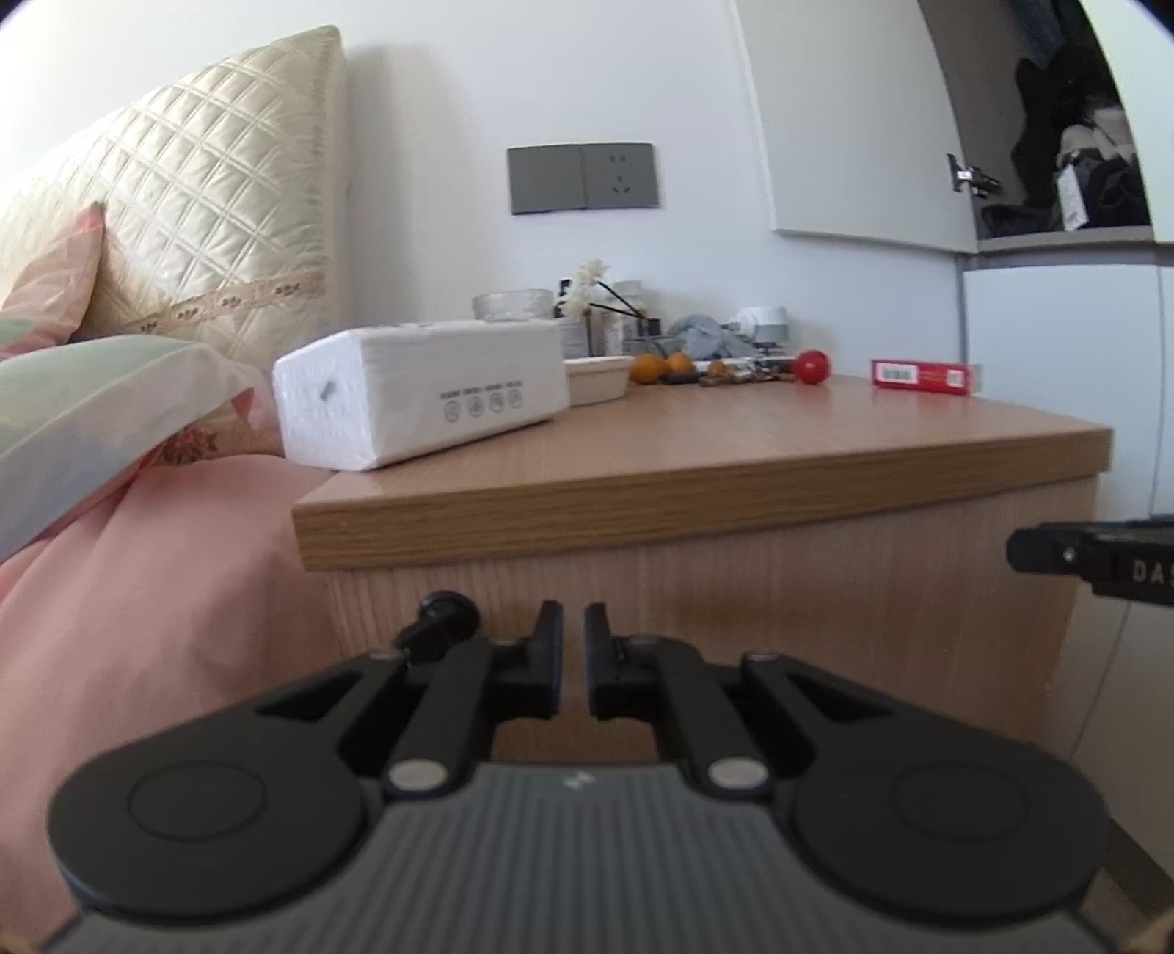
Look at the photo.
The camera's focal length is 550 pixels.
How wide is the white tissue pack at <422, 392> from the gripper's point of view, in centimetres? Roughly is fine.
Something like 6 centimetres.
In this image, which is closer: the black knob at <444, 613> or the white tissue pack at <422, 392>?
The black knob sits closer.
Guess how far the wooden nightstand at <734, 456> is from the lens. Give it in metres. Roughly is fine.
It's roughly 0.19 metres from the lens.
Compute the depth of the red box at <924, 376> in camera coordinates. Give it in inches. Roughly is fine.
It's roughly 14 inches from the lens.
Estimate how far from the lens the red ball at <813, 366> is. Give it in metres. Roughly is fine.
It's 0.41 metres away.
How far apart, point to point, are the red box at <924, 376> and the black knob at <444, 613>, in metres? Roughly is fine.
Around 0.37 metres.
